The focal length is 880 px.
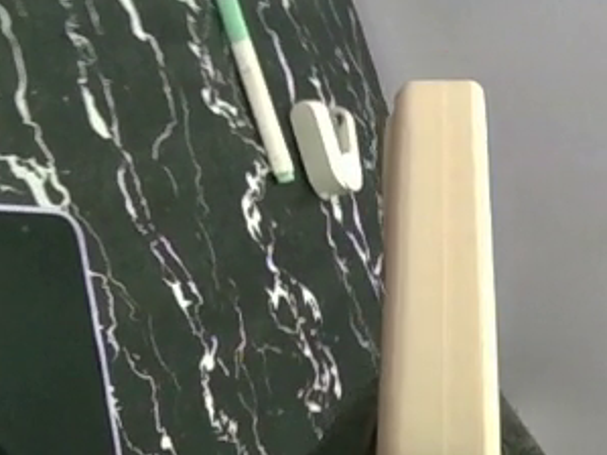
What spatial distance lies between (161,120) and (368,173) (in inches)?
9.17

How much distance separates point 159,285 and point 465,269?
385 millimetres

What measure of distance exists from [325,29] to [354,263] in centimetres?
18.7

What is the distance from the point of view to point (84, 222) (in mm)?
441

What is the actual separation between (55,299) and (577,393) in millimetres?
549

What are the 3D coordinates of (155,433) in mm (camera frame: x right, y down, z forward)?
(-71, 102, 444)

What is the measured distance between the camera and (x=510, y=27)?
0.739 metres

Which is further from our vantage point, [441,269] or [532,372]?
[532,372]

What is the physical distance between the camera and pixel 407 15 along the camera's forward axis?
2.547ft

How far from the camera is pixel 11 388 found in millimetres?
373

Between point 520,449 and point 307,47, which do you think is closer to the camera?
point 520,449

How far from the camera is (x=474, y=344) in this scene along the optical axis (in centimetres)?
9.3

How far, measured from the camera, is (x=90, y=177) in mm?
452

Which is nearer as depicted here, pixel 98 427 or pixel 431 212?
pixel 431 212

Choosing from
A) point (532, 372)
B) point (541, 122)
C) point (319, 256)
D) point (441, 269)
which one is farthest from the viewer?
point (532, 372)

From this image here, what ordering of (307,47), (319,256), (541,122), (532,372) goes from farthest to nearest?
(532,372), (541,122), (307,47), (319,256)

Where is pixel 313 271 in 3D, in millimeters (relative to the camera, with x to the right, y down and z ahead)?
(9, 30, 602)

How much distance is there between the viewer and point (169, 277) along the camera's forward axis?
1.575ft

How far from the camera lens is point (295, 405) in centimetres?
54.7

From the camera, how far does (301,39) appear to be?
66.2 centimetres

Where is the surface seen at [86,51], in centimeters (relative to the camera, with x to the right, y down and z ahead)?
(-10.6, -8.7, 47.0)

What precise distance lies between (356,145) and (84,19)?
0.222 m

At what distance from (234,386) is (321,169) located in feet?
0.583
